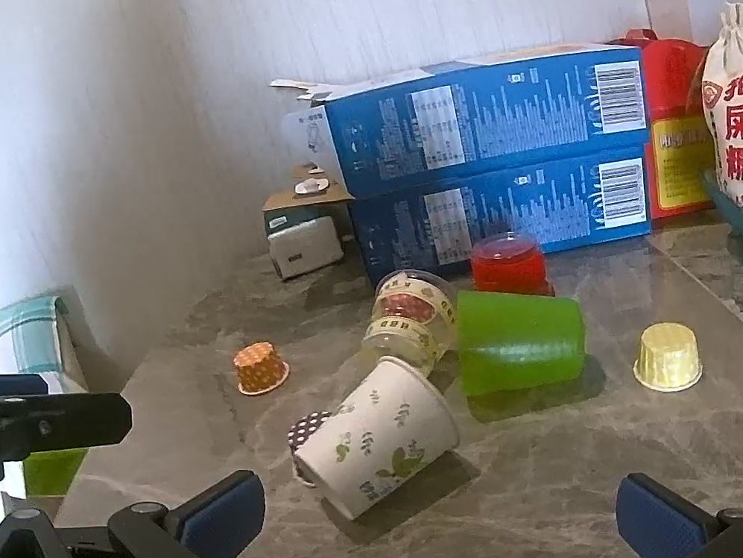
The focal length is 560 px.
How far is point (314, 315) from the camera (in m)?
0.589
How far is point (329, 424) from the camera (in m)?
0.319
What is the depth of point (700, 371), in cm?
36.7
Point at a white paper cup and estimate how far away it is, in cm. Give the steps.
Pixel: (396, 421)
Endpoints: (341, 404), (412, 475)
Size in the image = √((412 - 341)² + (475 - 404)²) = 100 px
Actual size ≈ 5.9 cm
Depth = focal length · actual size / size in the image = 560 · 5.9 / 100 = 33.0 cm
